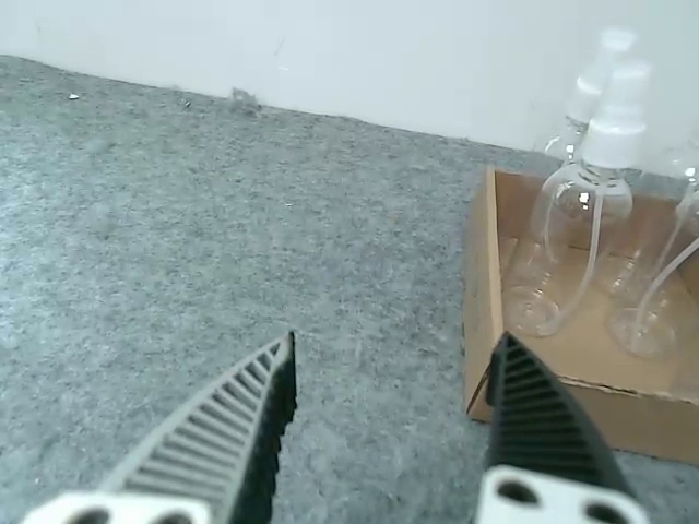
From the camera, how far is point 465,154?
1.555 feet

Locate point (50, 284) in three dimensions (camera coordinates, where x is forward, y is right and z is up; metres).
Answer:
(0.317, -0.189, -0.013)

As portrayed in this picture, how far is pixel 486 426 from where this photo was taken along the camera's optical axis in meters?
0.27

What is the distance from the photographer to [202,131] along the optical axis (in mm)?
467

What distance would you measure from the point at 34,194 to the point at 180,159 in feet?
0.38

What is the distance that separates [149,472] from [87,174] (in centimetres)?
38.8

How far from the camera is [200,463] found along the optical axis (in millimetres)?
84

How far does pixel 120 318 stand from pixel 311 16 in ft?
1.15

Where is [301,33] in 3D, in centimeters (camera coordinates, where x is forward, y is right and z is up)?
(50.0, -4.5, 23.4)

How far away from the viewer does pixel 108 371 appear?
27.1cm

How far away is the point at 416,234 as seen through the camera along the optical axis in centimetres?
38.4

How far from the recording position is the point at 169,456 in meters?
0.09

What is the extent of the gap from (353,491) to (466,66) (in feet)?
1.36

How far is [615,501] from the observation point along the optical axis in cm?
7.2

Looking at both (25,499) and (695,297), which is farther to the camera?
(695,297)

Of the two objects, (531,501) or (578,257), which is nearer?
(531,501)

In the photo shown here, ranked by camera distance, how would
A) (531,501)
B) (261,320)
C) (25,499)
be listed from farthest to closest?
(261,320), (25,499), (531,501)

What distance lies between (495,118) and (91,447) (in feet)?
1.53

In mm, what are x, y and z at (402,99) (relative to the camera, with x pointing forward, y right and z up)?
(528, 60, 176)

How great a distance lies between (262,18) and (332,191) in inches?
8.60

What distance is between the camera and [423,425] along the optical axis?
0.871ft

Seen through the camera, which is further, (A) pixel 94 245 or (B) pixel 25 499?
(A) pixel 94 245

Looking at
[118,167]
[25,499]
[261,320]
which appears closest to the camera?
[25,499]
